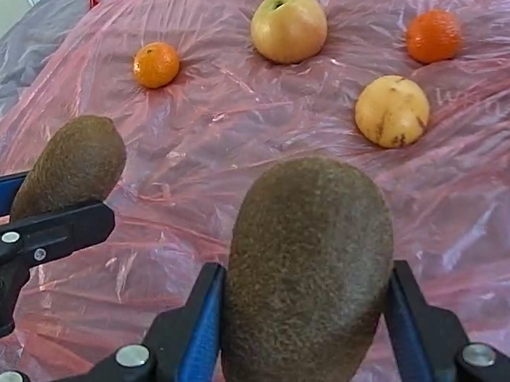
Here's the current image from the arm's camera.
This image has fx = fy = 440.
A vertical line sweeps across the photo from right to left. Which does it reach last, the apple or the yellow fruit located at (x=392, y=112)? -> The apple
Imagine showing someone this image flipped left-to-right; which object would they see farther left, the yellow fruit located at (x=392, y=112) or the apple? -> The yellow fruit
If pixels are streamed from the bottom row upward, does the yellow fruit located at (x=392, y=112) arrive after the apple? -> No
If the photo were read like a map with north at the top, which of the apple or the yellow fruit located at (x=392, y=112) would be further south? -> The yellow fruit
